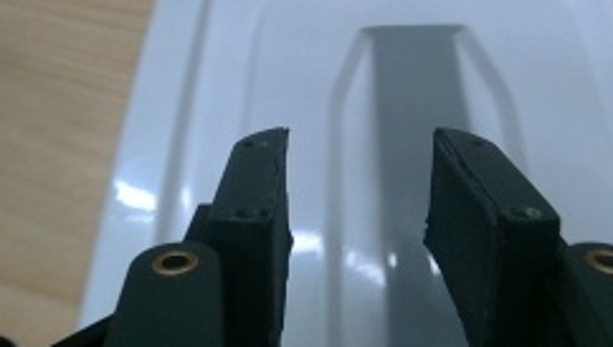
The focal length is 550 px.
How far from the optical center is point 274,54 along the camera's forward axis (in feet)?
0.571

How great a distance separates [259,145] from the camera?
0.096m

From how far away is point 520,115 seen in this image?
0.157 meters

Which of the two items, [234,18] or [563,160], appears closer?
[563,160]

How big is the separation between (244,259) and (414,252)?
0.073 meters

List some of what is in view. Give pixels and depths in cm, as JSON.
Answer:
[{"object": "lid", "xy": [601, 92], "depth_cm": 15.9}]

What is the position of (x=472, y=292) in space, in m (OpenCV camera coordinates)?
(0.024, 0.017, 0.081)

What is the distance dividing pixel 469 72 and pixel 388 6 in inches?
1.46

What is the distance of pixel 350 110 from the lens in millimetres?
163

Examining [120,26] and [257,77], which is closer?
[257,77]

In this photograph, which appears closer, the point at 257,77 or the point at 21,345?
the point at 21,345

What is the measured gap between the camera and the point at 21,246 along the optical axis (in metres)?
0.158

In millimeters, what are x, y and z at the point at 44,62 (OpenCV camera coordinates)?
(-90, -38, 188)

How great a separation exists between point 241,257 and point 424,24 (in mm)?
125

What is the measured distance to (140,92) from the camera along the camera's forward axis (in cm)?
16.7

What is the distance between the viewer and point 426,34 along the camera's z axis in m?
0.173

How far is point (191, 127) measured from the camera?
16.3cm

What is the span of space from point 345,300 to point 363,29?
8.8 centimetres
